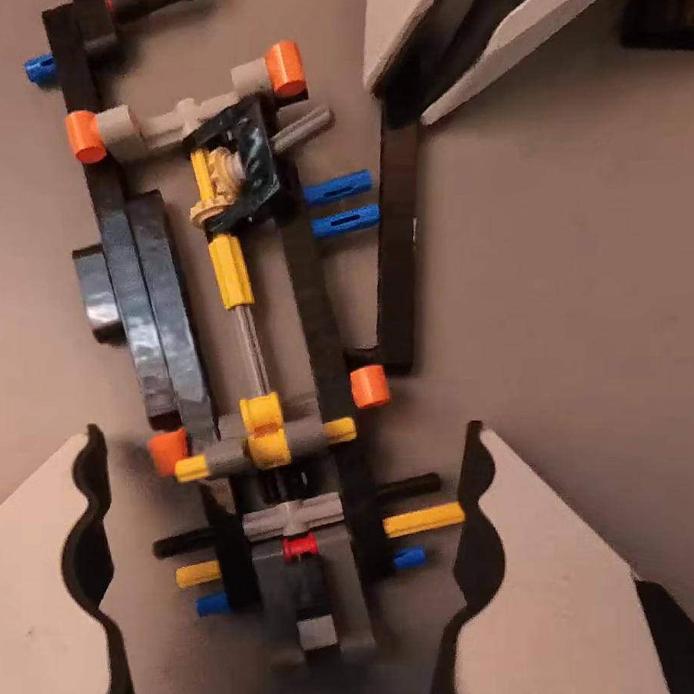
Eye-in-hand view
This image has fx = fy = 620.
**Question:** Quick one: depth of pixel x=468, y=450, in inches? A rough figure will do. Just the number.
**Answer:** 5

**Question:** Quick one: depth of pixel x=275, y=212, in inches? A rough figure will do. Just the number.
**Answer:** 6

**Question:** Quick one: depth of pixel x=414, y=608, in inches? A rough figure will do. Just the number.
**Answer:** 6

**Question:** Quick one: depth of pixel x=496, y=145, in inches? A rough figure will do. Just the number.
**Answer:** 7

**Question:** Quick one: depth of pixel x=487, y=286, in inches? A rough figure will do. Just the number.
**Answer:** 7

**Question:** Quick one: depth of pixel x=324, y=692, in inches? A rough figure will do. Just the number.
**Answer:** 6

